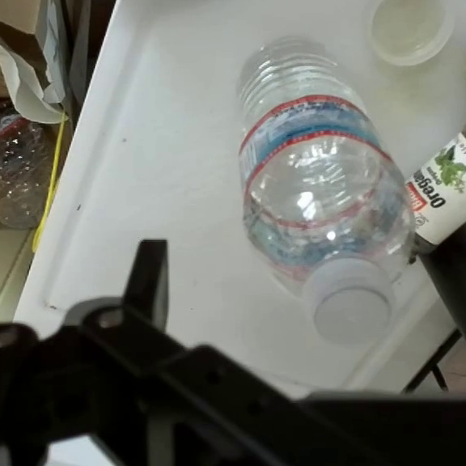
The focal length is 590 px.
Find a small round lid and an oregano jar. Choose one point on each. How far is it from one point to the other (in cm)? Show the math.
Small round lid: pixel (408, 23), depth: about 32.4 cm
Oregano jar: pixel (455, 185), depth: about 34.1 cm
Difference across the image: about 9.4 cm
Depth difference = 34.1 - 32.4 = 1.7 cm
Straight-line distance = sqrt(difference across the image^2 + depth difference^2) = sqrt(9.4^2 + 1.7^2) = 9.6 cm
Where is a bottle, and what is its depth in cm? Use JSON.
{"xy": [314, 172], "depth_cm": 20.8}
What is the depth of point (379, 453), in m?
0.082
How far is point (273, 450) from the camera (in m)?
0.074
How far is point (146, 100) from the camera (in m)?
0.357
